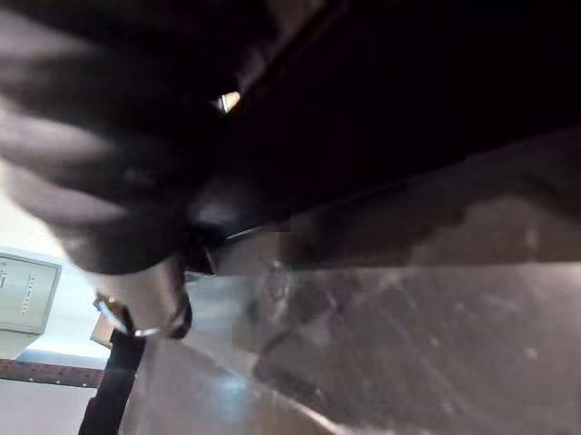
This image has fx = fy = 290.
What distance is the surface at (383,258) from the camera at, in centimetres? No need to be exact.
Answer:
The distance between the lens and the surface at (383,258) is 8cm.
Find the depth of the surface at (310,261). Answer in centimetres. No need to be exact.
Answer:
From the viewpoint of this photo, the surface at (310,261) is 9cm away.
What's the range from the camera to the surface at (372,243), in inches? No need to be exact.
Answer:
The distance between the lens and the surface at (372,243) is 3in.
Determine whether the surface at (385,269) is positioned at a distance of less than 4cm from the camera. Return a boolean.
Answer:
false
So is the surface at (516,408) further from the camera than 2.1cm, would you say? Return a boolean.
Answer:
true
